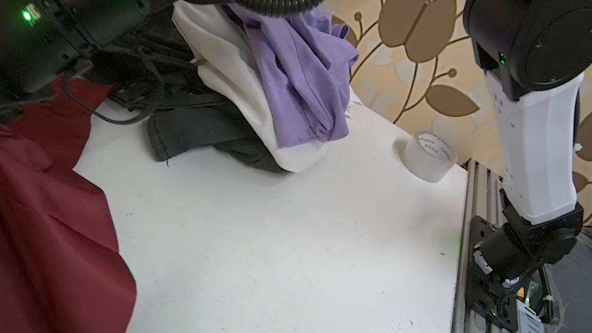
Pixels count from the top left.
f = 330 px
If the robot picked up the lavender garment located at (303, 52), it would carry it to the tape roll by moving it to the right in the frame.
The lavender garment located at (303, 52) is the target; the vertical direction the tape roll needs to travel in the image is up.
